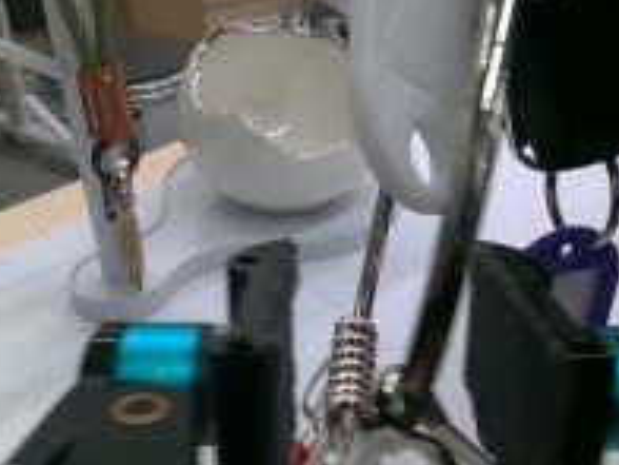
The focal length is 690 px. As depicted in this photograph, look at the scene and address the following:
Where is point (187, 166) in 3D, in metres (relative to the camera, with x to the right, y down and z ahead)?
(-0.089, -0.048, 0.508)

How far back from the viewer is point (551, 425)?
0.079m

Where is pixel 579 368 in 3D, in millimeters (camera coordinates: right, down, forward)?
(30, 15, 76)

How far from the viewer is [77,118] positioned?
1.085 feet

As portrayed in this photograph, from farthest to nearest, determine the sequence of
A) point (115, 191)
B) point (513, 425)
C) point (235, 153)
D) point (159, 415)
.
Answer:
point (235, 153) > point (115, 191) > point (513, 425) > point (159, 415)

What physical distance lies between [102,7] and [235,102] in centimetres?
16.1

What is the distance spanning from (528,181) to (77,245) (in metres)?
0.326

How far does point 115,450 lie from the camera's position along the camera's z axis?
64 millimetres

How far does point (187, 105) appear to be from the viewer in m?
0.412

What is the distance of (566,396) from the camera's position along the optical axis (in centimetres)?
7.6

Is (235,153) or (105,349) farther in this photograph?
(235,153)

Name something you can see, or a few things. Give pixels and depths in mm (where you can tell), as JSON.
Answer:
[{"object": "white tag", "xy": [421, 61]}, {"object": "purple tag", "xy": [576, 273]}, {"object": "white stand", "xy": [77, 109], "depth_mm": 328}]

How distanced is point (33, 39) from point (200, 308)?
7.947ft

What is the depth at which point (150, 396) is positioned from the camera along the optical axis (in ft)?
0.242

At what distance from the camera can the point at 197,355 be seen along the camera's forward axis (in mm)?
82

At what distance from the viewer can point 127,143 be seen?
1.109 ft

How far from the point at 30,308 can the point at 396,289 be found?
0.211 metres

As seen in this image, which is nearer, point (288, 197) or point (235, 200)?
point (288, 197)
